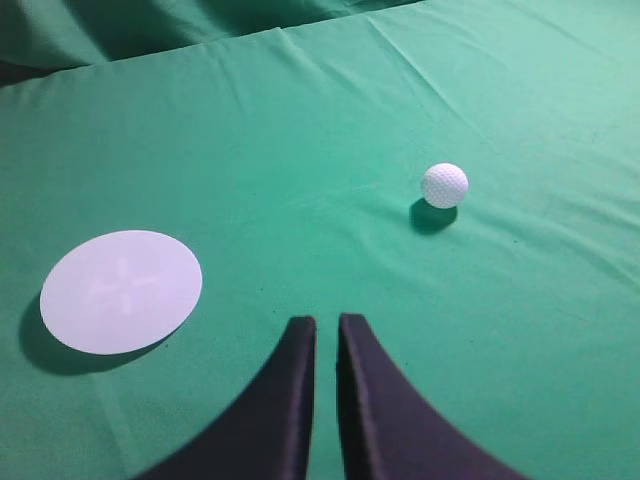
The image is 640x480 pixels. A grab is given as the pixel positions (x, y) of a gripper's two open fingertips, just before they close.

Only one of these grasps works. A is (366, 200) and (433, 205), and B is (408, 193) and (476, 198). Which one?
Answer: B

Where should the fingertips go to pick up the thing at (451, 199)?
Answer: [[408, 193], [477, 204]]

